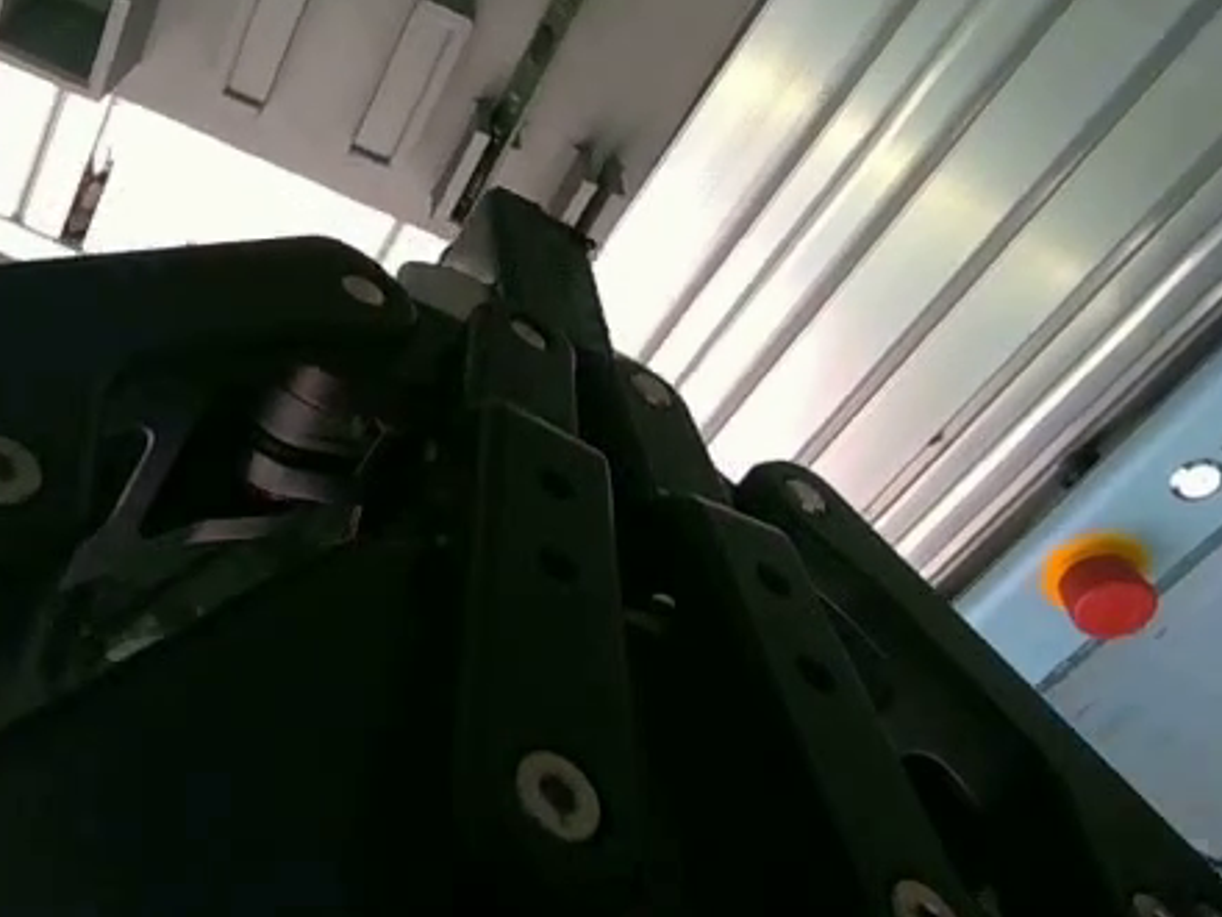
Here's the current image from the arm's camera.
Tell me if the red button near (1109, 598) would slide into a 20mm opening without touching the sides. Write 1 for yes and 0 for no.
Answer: 0
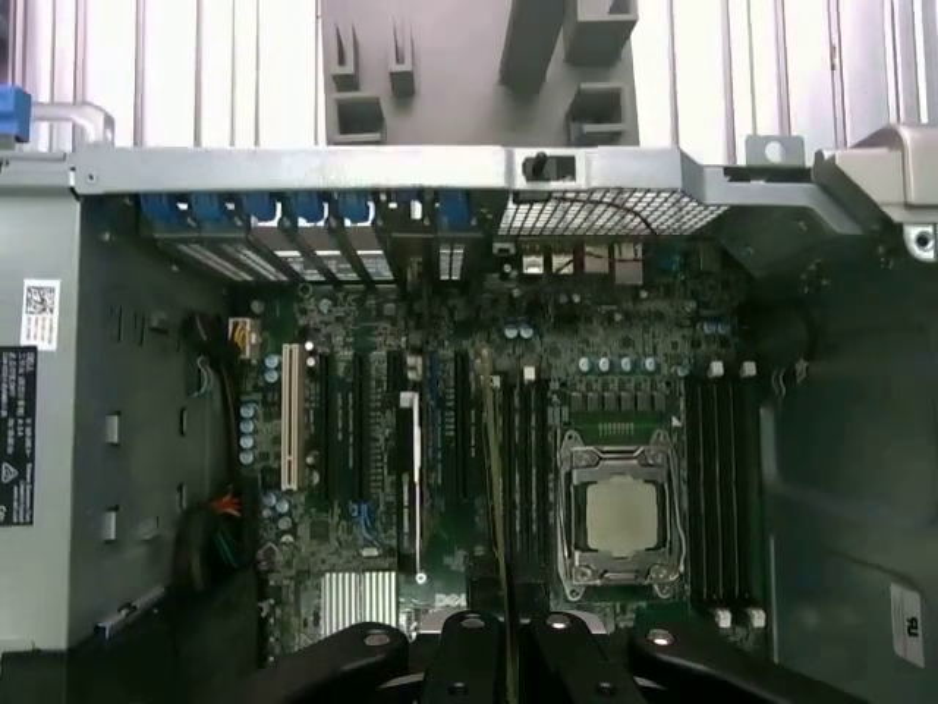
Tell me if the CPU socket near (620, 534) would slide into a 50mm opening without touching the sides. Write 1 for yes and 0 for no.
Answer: 0
